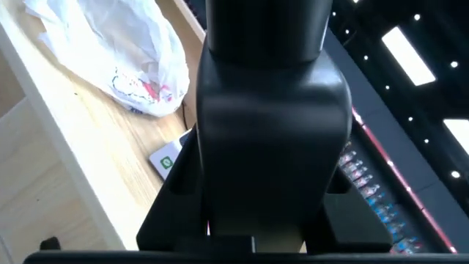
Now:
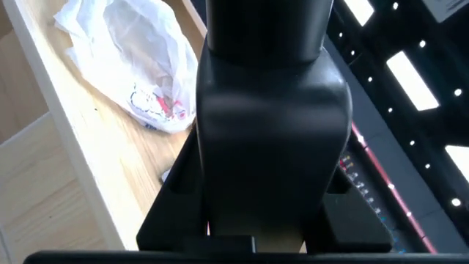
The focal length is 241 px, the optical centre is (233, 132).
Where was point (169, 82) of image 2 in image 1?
[155, 68]
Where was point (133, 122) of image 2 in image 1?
[117, 106]
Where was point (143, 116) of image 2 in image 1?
[127, 100]
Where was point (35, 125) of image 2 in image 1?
[14, 112]
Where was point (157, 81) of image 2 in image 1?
[143, 67]
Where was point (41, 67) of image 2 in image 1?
[14, 54]
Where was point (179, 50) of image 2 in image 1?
[161, 33]
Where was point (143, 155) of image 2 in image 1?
[129, 139]
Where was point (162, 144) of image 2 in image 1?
[149, 128]
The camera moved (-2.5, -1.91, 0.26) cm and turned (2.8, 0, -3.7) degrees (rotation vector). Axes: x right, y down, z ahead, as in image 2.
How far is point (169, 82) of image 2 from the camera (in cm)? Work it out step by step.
In image 1: (155, 68)
Lens distortion: small
Corrected for the turn = (155, 68) rotated by (-2.8, 0, 3.7) degrees = (160, 76)
Disparity in x = 160 - 169 = -9 px, too small to triangulate
Depth ≈ 62.0 cm
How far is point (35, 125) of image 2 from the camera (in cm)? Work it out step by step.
In image 1: (14, 112)
Lens distortion: small
Corrected for the turn = (14, 112) rotated by (-2.8, 0, 3.7) degrees = (16, 110)
Disparity in x = 16 - 35 = -19 px
Pixels from centre = 16 - 233 = -217 px
Depth = (focal length × move right - pixels from centre × move ahead) / disparity = (241 × (-2.5) - (-217) × 0.26) / (-19) = (-602.5 - (-56.42)) / (-19) = -546.08 / (-19) = 28.7 cm
